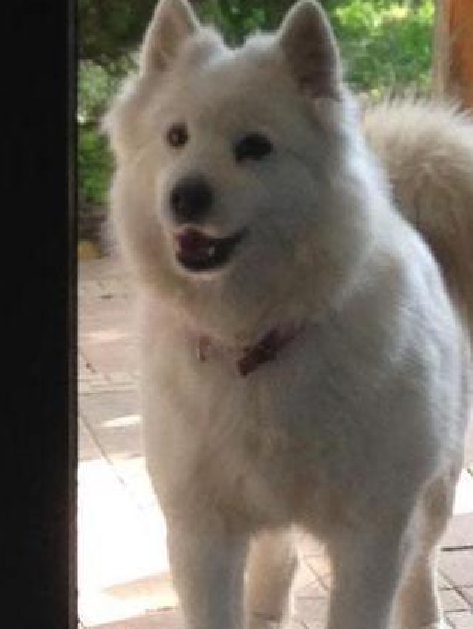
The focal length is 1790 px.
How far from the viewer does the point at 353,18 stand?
3.32 meters

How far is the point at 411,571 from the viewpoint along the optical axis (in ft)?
8.14

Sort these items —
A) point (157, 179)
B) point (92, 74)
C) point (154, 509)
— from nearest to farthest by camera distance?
point (157, 179) < point (92, 74) < point (154, 509)

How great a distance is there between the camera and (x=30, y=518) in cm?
187

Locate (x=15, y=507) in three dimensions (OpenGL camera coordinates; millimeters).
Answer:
(-228, -200, -1862)

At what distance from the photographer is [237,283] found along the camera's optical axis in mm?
2000

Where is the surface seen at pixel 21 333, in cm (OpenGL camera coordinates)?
(-22, -2, -181)

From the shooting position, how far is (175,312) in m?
2.06

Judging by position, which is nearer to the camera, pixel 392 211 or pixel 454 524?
pixel 392 211

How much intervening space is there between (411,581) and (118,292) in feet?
1.89

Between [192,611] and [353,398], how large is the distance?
32 centimetres

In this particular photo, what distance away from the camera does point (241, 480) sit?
2.07m

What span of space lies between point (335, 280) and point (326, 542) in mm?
329

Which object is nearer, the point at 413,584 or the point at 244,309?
the point at 244,309

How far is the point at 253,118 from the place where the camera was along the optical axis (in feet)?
6.45

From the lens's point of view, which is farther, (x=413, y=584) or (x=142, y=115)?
(x=413, y=584)

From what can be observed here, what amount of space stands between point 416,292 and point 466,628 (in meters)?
0.66

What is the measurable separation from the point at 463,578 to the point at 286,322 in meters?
0.84

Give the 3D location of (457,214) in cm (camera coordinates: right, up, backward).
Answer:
(29, 13, -238)

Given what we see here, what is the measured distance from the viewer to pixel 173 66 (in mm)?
2030

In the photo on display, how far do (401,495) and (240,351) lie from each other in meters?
0.25

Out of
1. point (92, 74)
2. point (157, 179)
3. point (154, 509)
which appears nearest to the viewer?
point (157, 179)

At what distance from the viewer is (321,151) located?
199cm
